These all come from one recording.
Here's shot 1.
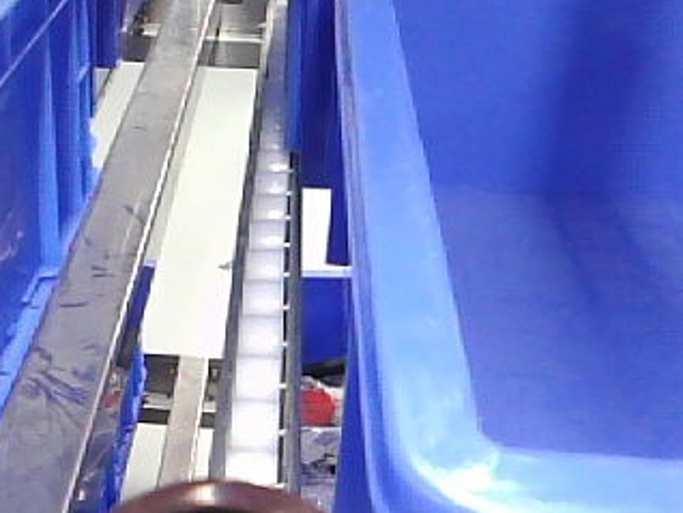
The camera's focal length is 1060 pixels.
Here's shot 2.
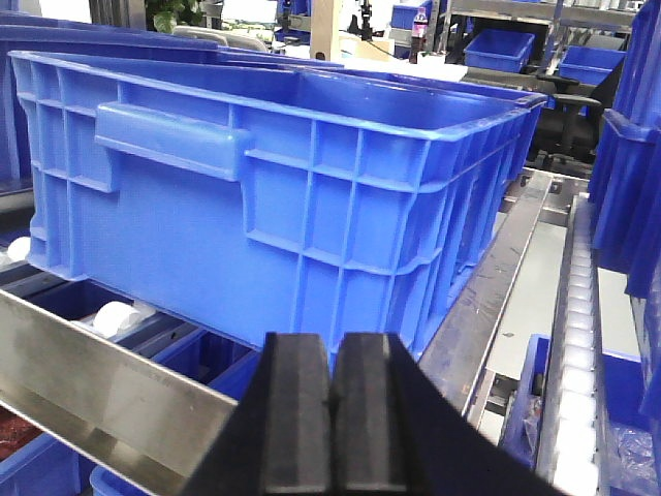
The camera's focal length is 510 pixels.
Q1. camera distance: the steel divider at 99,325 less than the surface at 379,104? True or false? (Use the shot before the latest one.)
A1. False.

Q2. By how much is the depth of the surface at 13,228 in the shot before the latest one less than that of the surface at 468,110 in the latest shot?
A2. 19.6 cm.

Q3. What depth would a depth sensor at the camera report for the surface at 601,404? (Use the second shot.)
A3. 35.8 cm.

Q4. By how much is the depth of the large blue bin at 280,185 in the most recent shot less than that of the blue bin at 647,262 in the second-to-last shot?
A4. 29.3 cm.

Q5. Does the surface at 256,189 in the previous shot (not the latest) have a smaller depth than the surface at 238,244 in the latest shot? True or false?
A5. False.

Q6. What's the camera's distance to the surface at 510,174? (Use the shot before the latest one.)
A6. 63.6 cm.

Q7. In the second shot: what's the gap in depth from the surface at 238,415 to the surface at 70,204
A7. 28.2 cm.

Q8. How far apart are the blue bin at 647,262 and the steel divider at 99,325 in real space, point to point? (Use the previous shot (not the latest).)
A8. 28.6 cm.

